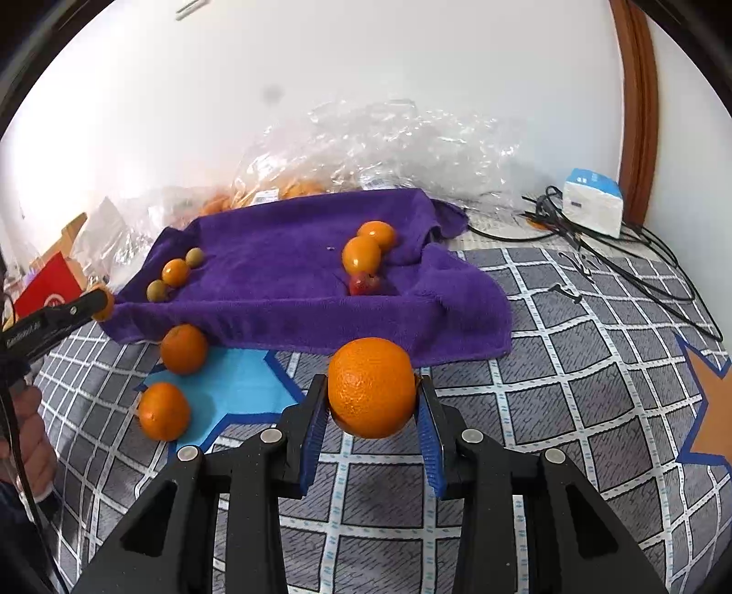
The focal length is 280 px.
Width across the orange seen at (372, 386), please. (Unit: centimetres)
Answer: I'd estimate 3.4 centimetres.
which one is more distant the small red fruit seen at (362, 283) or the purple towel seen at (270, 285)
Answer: The purple towel is more distant.
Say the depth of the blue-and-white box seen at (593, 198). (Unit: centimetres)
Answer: Looks like 25.2 centimetres.
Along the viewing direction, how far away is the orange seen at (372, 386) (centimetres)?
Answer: Roughly 10.1 centimetres from the viewpoint.
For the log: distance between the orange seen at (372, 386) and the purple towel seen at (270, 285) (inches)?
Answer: They're about 6.9 inches apart.
